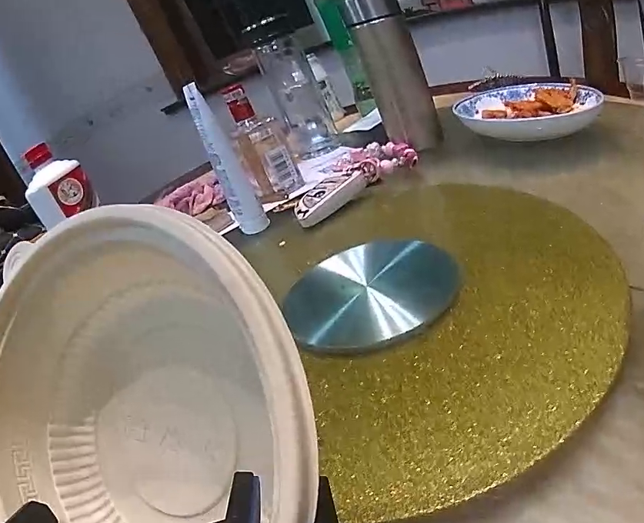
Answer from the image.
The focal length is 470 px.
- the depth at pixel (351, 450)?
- 21cm
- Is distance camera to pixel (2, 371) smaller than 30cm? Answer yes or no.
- Yes
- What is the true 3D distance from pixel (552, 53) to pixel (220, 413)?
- 151cm
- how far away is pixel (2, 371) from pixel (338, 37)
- 69cm
